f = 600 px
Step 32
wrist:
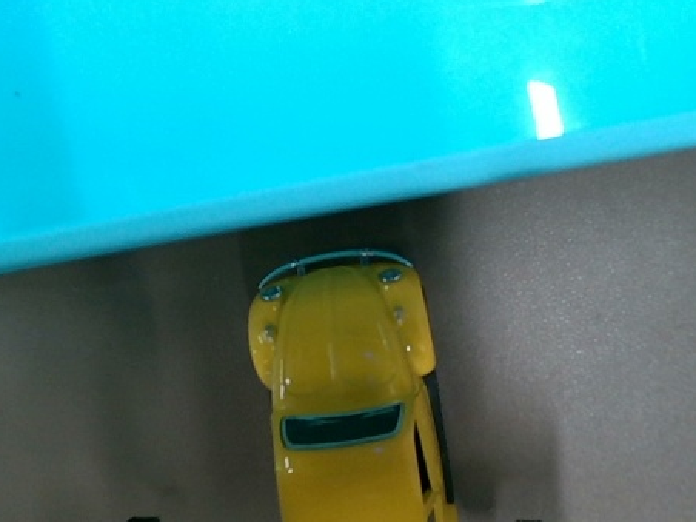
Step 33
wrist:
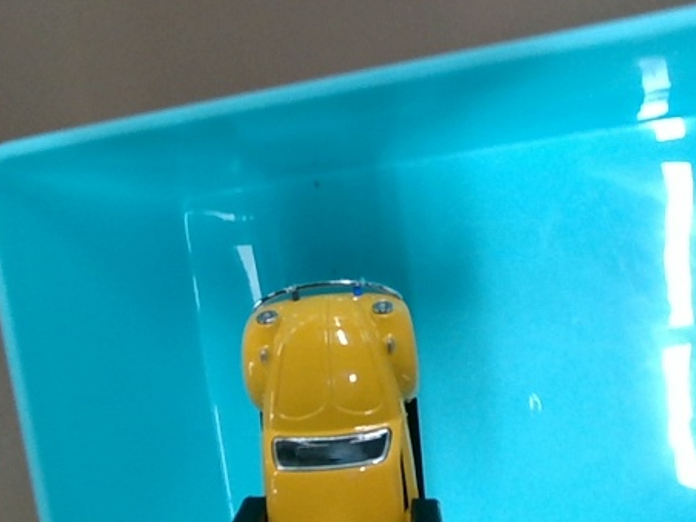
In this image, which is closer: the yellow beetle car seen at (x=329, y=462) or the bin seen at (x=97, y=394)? Going with the yellow beetle car.
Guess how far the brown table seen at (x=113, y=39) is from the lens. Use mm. Estimated at 283 mm.
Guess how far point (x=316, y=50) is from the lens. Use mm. Roughly 254 mm from the viewpoint.
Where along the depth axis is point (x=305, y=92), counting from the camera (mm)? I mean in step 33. Its depth is about 165 mm.
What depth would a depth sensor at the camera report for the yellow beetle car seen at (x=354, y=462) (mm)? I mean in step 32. It's roughly 135 mm from the lens.
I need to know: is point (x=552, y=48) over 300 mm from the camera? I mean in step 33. no
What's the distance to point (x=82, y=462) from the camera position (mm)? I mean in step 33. I'd estimate 210 mm.
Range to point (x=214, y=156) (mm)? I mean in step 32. 171 mm.
